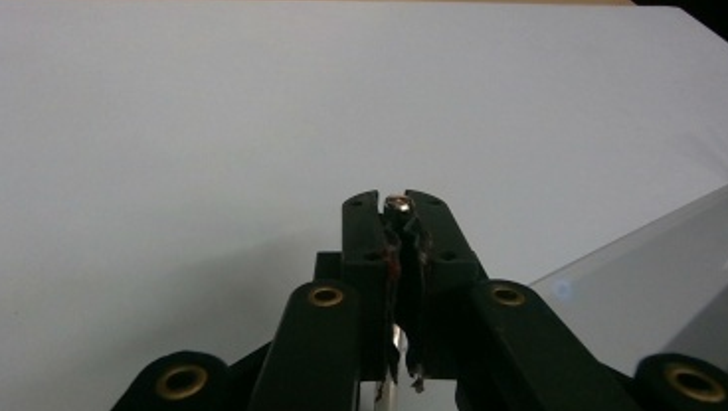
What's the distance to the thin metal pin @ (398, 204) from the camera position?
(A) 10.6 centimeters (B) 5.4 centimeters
(A) 10.6 centimeters
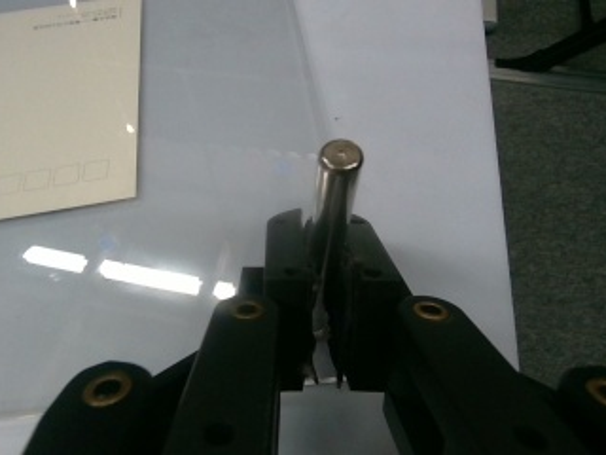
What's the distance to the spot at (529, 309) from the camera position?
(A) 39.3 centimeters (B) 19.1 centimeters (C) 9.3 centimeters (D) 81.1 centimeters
(D) 81.1 centimeters
